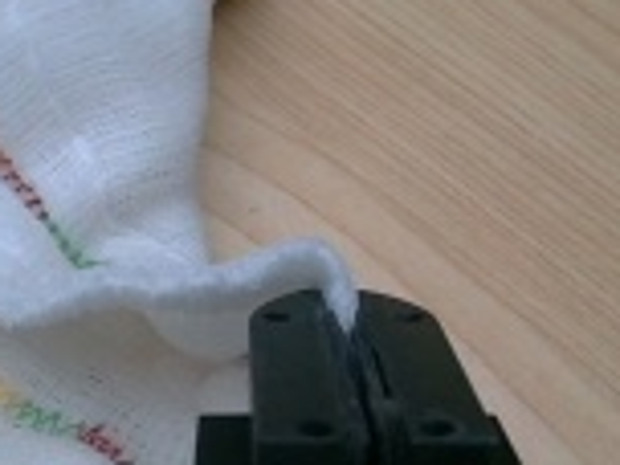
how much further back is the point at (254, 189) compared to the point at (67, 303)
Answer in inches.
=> 2.3
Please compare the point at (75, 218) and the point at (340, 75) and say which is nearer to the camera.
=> point at (75, 218)
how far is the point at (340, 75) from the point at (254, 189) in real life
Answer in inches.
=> 1.5
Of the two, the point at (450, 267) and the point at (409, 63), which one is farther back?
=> point at (409, 63)
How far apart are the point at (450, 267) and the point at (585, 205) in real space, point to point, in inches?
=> 1.4
